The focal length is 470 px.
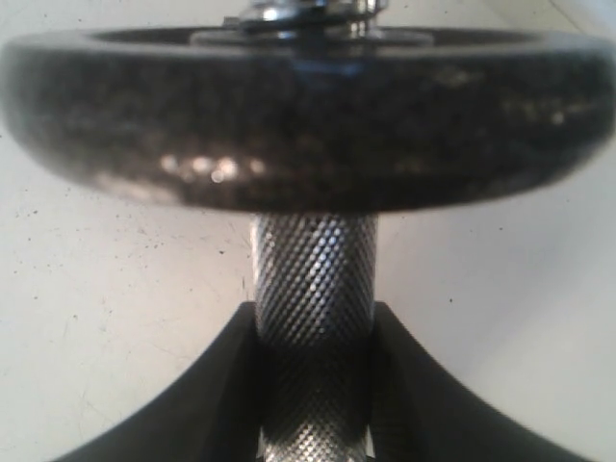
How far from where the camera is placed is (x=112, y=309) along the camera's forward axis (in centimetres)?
14.4

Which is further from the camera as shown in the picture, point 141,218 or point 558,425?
point 558,425

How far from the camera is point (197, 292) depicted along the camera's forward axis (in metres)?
0.15

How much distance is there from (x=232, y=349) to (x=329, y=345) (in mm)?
19

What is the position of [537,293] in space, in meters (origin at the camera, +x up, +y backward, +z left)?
(-0.032, -0.182, -0.088)

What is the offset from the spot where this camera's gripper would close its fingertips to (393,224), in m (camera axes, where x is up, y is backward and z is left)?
(0.026, -0.050, -0.030)

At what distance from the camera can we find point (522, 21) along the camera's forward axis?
153 millimetres

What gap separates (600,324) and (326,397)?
0.15 m

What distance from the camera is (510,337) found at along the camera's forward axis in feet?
0.60

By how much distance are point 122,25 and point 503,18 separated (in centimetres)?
11.5

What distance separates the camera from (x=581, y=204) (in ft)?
0.60

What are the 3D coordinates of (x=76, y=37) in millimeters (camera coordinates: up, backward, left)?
(46, -126, 61)

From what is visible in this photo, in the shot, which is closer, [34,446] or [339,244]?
[339,244]

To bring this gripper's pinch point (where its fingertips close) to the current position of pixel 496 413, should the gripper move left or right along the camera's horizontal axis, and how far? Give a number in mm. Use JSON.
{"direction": "right", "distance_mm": 27}

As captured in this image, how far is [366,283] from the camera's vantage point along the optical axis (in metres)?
0.09

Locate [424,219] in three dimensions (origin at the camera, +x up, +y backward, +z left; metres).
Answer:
(-0.004, -0.172, -0.043)

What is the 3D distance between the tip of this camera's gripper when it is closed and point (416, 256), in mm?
67

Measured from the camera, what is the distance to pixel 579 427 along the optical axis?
18.9 centimetres

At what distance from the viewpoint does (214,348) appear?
0.09 meters

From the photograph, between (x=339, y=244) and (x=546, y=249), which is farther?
(x=546, y=249)

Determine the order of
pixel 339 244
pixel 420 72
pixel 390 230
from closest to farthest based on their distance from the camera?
pixel 420 72 < pixel 339 244 < pixel 390 230

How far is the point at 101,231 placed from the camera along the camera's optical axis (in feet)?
0.46

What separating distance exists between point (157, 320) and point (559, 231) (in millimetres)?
149

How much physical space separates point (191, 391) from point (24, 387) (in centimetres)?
9.8

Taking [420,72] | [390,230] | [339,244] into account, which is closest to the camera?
[420,72]

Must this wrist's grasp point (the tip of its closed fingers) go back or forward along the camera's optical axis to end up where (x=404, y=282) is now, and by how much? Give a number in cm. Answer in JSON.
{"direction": "forward", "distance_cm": 5.4}
